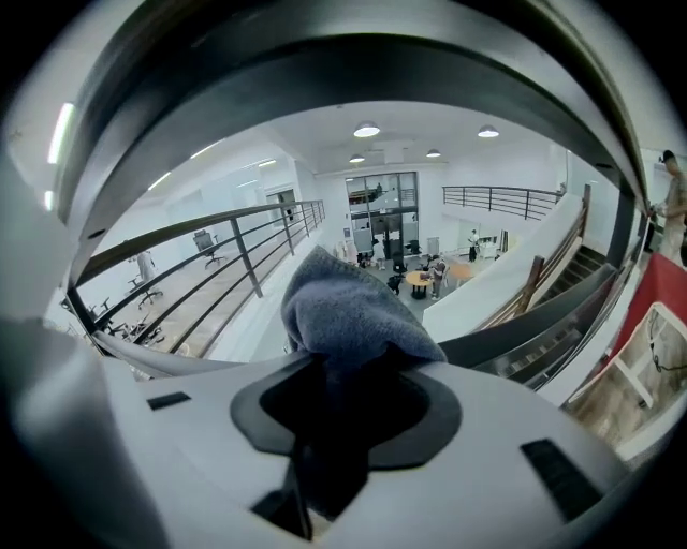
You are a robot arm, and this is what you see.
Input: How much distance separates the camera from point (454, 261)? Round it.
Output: 8.0 m
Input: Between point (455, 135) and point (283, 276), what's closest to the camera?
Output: point (283, 276)
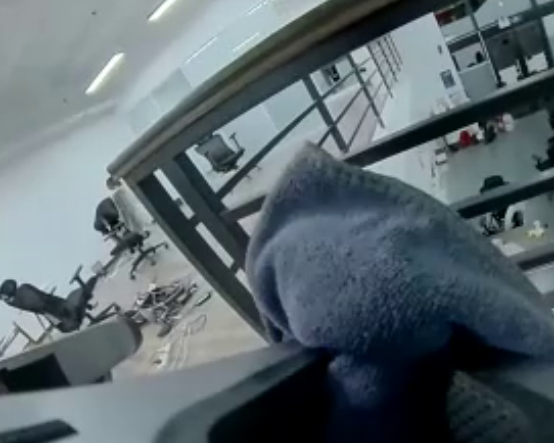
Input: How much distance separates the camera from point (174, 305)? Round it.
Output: 2.7 m
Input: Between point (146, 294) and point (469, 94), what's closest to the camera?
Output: point (146, 294)
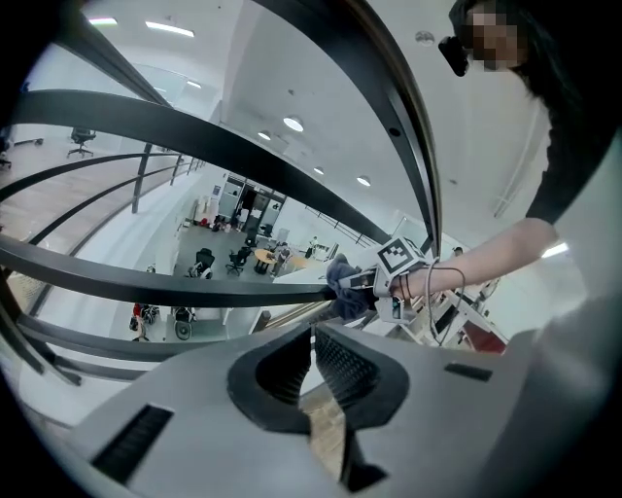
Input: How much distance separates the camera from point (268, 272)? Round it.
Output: 6.5 m
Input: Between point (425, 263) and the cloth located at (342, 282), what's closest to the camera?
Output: point (425, 263)
